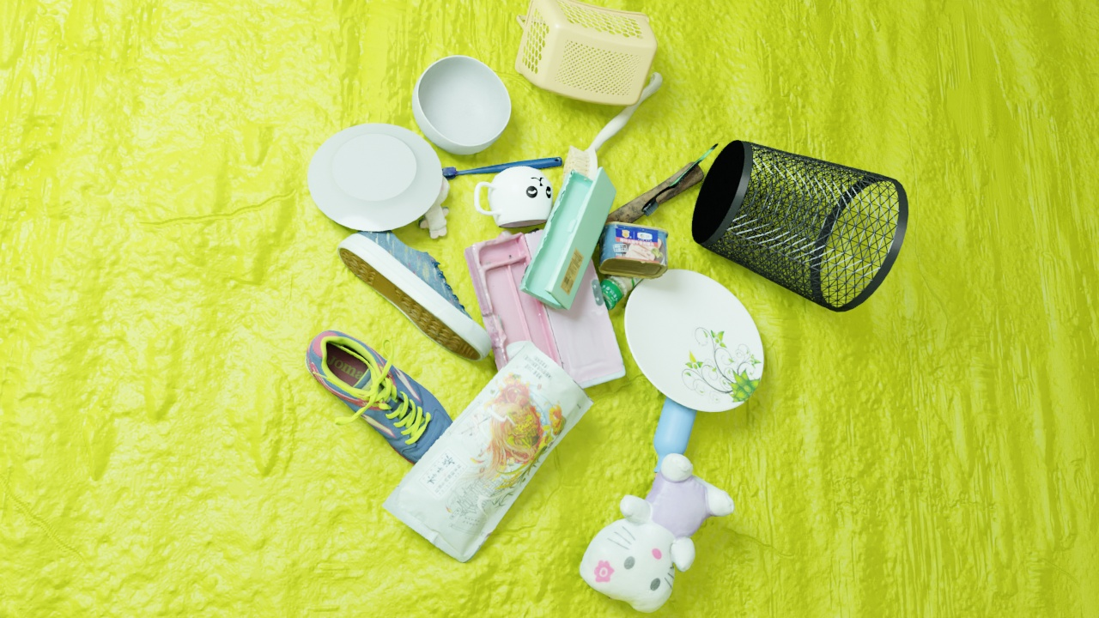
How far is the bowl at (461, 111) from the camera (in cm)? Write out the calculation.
Opposite edges: (461, 55), (461, 155)
Actual span across the view ≈ 13.8 cm
Span in pixels = 155 − 55 = 100 px
Focal length ≈ 790 px
Depth = focal length × actual span ÷ span in pixels = 790 × 13.8 ÷ 100 = 109.0 cm
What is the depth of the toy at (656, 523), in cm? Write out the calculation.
Opposite edges: (690, 461), (594, 589)
Actual span across the view ≈ 21.4 cm
Span in pixels = √((690 − 594)² + (589 − 461)²) = 160 px
Depth = focal length × actual span ÷ span in pixels = 790 × 21.4 ÷ 160 = 105.7 cm
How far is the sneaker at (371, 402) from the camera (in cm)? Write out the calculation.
Opposite edges: (310, 343), (436, 439)
Actual span across the view ≈ 19.5 cm
Span in pixels = √((436 − 310)² + (439 − 343)²) = 158 px
Depth = focal length × actual span ÷ span in pixels = 790 × 19.5 ÷ 158 = 97.5 cm
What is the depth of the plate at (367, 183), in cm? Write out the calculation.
Opposite edges: (307, 176), (443, 177)
Actual span across the view ≈ 17.8 cm
Span in pixels = √((443 − 307)² + (177 − 176)²) = 136 px
Depth = focal length × actual span ÷ span in pixels = 790 × 17.8 ÷ 136 = 103.4 cm
